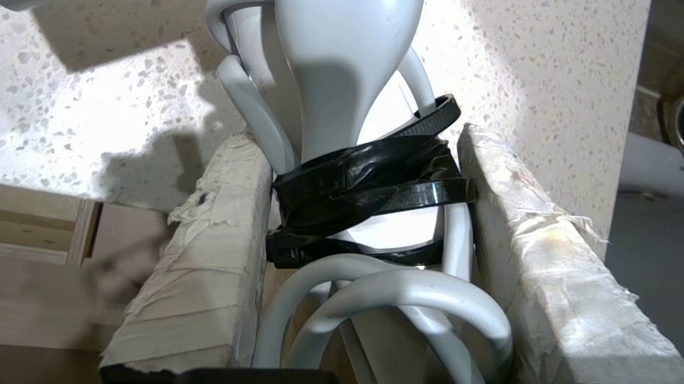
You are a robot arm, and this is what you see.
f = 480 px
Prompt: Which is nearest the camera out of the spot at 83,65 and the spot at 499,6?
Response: the spot at 83,65

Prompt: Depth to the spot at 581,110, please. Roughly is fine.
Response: around 33 centimeters

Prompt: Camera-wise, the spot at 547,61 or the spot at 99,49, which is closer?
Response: the spot at 99,49

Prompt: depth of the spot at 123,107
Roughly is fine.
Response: around 22 centimeters

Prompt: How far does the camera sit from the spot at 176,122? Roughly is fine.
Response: around 23 centimeters

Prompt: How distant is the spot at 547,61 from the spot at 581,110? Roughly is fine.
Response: around 4 centimeters

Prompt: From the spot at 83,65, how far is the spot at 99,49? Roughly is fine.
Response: around 1 centimeter

